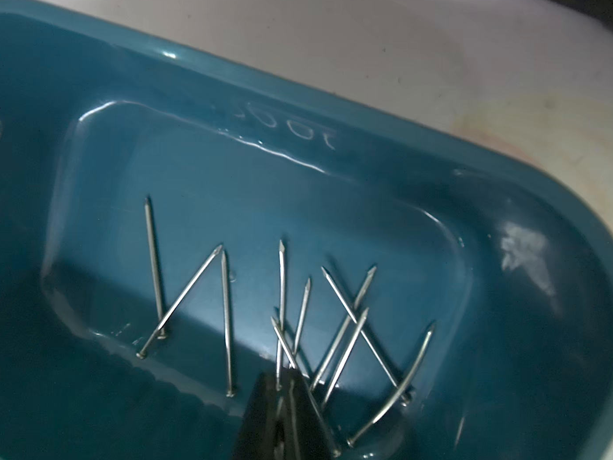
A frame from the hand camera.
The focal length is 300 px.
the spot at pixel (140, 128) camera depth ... 14.7 centimetres
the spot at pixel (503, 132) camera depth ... 13.8 centimetres
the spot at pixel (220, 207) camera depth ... 15.1 centimetres
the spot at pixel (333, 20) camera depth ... 13.5 centimetres
